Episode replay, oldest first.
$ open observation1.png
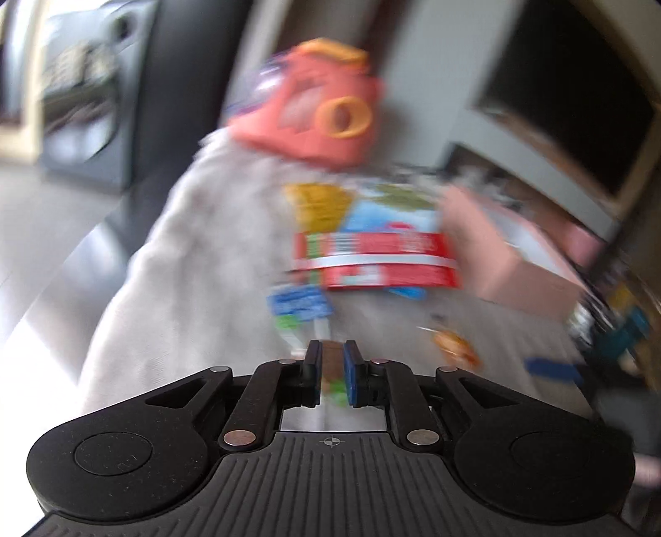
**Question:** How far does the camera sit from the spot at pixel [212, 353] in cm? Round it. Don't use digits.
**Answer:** Eighteen centimetres

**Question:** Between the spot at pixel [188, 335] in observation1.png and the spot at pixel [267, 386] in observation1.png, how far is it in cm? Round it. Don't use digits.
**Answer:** Twelve centimetres

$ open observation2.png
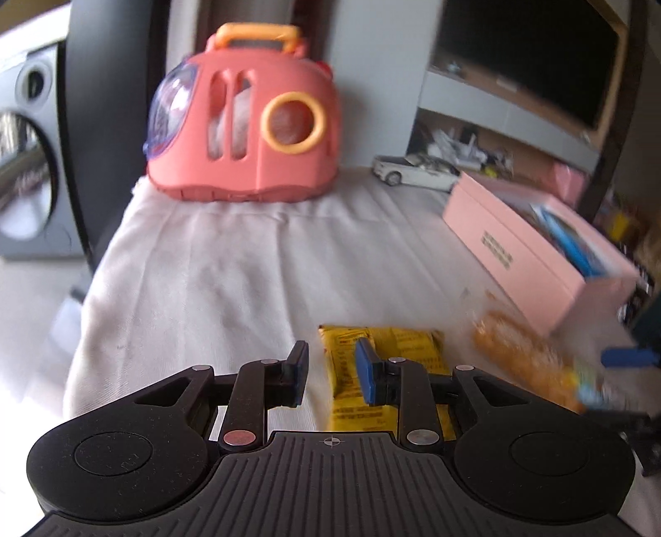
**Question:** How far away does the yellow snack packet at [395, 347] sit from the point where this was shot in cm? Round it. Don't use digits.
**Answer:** Eighteen centimetres

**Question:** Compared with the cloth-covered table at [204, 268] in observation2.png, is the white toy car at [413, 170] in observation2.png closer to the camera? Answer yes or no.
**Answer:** No

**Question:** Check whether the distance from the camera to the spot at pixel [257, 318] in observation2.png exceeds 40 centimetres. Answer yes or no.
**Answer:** No

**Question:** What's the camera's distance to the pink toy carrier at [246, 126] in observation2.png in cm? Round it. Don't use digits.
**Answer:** Twenty-five centimetres

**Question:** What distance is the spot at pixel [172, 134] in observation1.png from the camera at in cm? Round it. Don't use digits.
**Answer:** One hundred one centimetres

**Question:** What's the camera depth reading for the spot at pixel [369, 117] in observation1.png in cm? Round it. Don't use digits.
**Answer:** Forty-two centimetres

